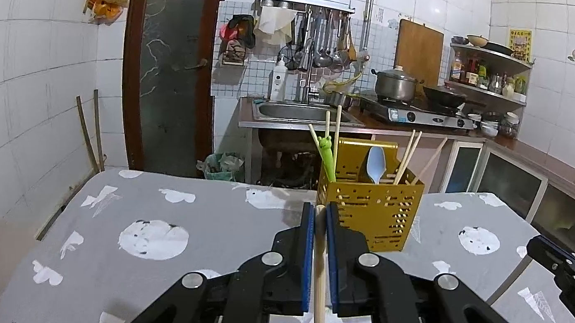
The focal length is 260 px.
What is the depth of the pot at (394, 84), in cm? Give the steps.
Real span ≈ 18.3 cm
Opposite edges: (393, 68), (398, 100)
Span in pixels = √((398 − 393)² + (100 − 68)²) = 32 px
Distance from the camera = focal length × real span / span in pixels = 260 × 18.3 / 32 = 148.7 cm
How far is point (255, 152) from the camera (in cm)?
119.0
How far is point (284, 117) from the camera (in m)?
1.204
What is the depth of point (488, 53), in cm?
159.4
